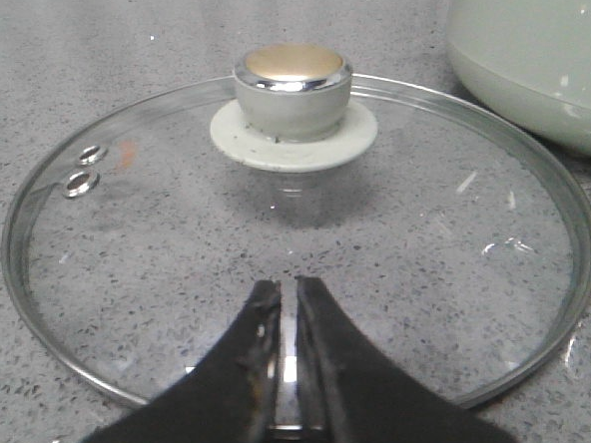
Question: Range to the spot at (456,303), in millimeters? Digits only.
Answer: 175

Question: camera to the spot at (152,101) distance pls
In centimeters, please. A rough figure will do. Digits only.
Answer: 31

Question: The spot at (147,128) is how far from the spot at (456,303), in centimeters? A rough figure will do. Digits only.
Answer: 20

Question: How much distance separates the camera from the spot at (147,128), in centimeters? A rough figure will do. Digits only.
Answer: 28

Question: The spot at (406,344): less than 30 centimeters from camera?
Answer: Yes

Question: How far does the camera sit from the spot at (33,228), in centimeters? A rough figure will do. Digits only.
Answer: 21

